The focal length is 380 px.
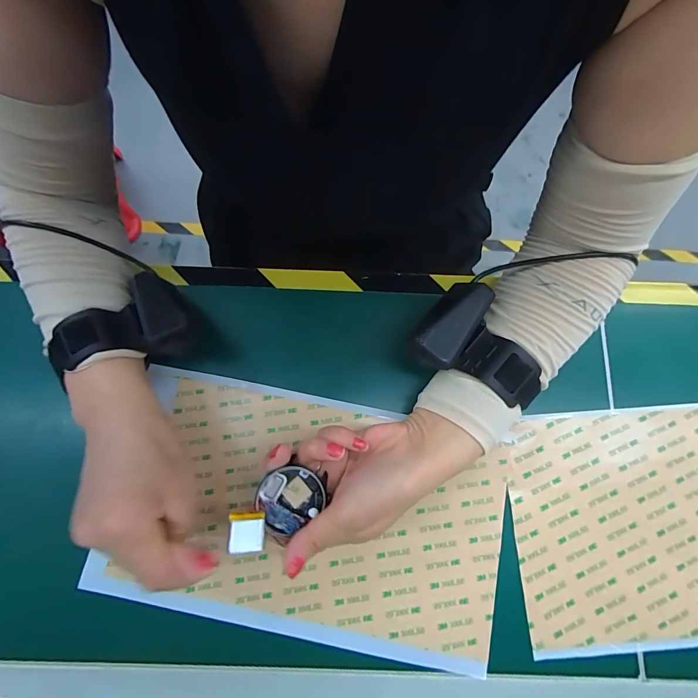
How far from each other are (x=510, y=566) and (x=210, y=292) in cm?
32.3

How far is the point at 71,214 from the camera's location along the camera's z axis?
0.893 feet

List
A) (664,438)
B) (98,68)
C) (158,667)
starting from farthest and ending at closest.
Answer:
(664,438), (158,667), (98,68)

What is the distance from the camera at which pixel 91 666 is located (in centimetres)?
26.9

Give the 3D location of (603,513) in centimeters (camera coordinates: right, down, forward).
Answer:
(19.5, 12.6, 29.1)

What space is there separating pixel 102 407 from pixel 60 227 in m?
0.14

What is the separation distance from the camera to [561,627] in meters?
0.27

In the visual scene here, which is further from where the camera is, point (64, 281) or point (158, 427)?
point (64, 281)

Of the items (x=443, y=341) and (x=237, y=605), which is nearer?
(x=443, y=341)

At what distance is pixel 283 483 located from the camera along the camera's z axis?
248 millimetres

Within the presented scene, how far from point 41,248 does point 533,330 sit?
1.158 ft

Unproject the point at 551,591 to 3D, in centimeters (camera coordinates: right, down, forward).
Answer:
(14.9, 17.8, 27.8)

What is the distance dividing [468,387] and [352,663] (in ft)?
0.71

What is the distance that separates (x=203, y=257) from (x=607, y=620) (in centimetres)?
122.8

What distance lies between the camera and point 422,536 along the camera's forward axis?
0.941ft

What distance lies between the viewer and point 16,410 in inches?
11.92

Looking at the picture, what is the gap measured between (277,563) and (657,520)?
0.960 feet

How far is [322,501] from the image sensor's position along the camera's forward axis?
247 mm

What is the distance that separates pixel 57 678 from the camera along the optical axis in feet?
0.87

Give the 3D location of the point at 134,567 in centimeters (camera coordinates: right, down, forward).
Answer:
(-11.2, 11.4, 19.8)

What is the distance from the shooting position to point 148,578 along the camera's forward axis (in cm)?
20.2

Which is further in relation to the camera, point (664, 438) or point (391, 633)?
point (664, 438)

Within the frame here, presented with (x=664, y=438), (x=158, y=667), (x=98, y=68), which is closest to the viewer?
(x=98, y=68)
